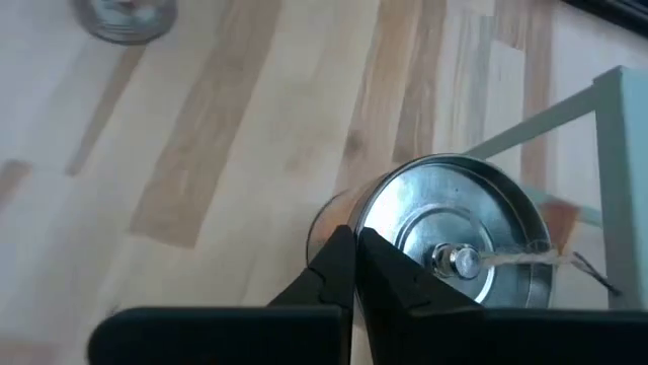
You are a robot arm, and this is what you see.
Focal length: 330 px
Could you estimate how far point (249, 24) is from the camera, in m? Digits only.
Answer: 0.293
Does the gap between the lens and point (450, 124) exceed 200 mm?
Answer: Yep
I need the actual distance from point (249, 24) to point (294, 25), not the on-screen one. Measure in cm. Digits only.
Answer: 4.1
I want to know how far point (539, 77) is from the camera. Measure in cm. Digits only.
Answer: 36.3
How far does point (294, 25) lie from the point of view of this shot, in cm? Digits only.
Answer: 30.4
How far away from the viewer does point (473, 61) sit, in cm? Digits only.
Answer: 34.6
